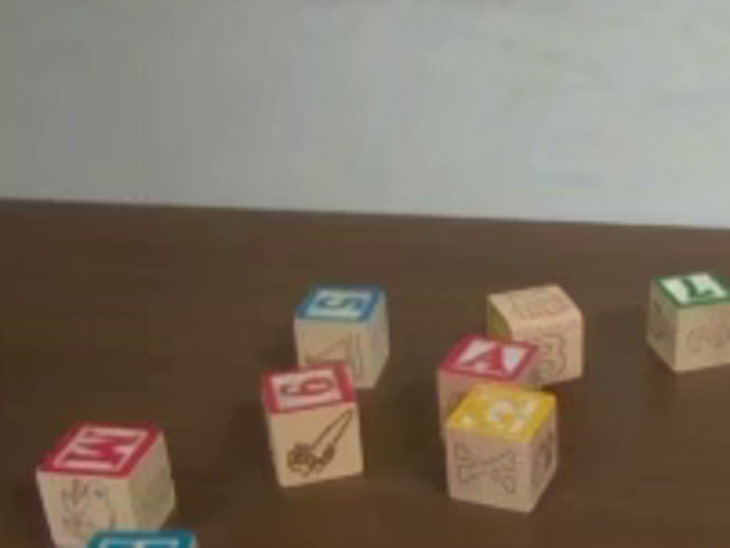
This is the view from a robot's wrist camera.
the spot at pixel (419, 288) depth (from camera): 57 cm
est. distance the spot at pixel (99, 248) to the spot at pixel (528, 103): 23 cm
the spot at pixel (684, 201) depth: 61 cm
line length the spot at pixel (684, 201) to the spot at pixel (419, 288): 15 cm
